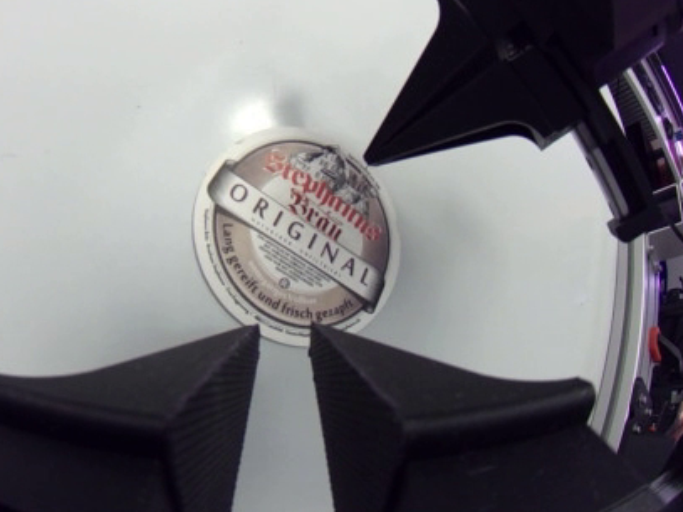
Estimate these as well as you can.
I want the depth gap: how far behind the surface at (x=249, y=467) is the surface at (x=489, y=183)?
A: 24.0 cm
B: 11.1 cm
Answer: B
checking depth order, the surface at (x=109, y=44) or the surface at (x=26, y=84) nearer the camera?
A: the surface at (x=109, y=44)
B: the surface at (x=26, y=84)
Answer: B
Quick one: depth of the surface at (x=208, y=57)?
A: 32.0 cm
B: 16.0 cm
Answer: B
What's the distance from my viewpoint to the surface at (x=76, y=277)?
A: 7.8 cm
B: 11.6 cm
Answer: B
